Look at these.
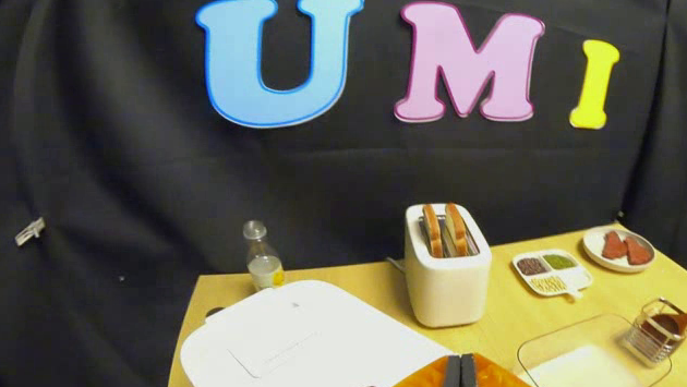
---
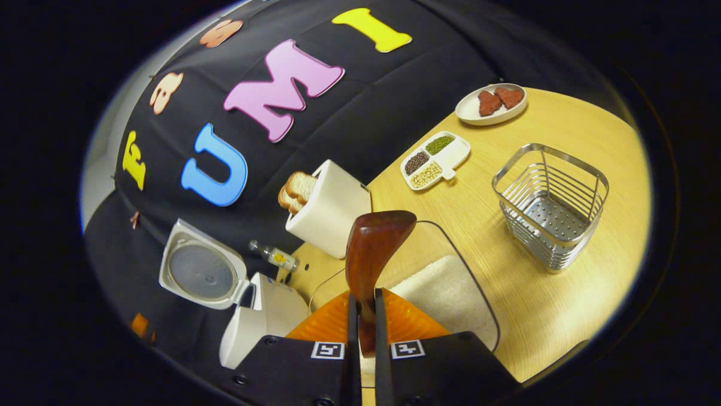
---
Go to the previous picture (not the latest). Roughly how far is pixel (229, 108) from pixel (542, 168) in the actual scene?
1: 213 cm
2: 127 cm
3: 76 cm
3
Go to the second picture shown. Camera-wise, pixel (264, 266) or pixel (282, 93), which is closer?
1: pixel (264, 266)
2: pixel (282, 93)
2
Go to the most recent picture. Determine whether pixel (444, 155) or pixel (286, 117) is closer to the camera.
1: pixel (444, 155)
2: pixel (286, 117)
1
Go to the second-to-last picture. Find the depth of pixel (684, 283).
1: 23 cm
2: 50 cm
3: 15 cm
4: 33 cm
2
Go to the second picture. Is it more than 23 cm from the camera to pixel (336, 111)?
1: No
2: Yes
2
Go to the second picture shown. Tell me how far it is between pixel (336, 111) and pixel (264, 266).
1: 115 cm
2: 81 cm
2
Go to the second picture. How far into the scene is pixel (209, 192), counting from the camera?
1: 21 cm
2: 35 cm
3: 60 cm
3
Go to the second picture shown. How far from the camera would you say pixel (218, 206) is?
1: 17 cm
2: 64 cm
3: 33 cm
2
